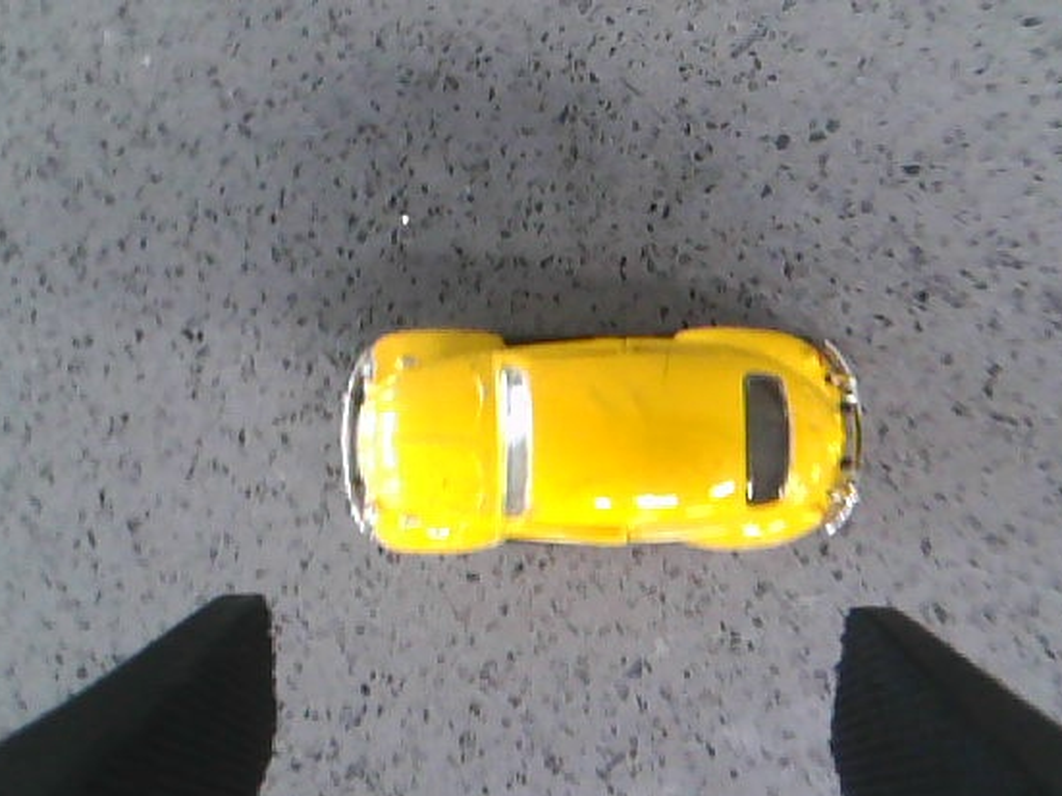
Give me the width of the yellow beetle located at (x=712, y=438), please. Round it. Around 0.04 metres
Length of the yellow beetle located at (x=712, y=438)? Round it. Around 0.12 metres
